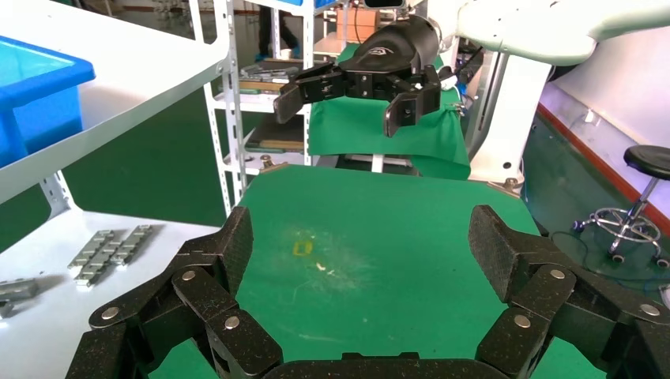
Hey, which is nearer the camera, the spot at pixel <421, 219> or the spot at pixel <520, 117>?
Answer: spot at pixel <421, 219>
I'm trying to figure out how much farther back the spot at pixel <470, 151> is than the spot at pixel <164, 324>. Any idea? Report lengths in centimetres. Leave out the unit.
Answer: 181
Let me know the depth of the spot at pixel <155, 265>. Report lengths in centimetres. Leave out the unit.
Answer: 68
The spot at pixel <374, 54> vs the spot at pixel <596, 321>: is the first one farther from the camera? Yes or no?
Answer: Yes
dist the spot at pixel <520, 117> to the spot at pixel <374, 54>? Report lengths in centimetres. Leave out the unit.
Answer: 169
